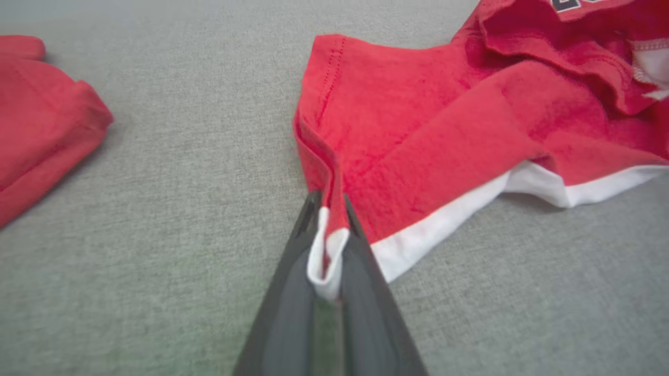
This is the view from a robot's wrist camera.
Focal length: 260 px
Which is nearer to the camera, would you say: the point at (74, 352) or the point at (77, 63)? The point at (74, 352)
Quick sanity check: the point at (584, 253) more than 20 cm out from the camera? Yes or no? No
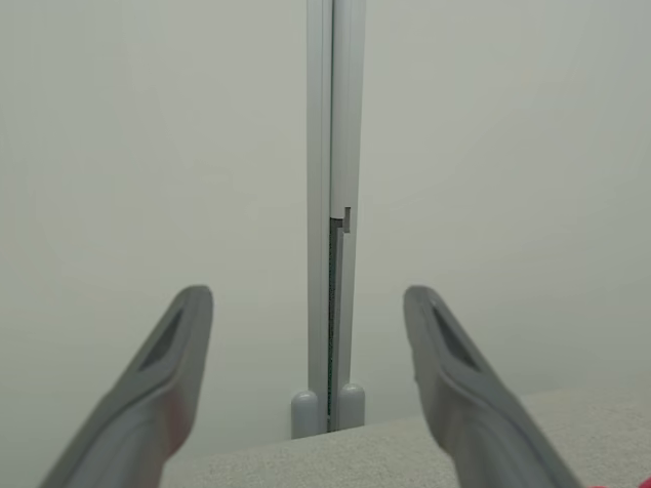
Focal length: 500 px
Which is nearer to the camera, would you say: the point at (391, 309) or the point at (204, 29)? The point at (204, 29)
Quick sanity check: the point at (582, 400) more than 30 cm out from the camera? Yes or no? Yes
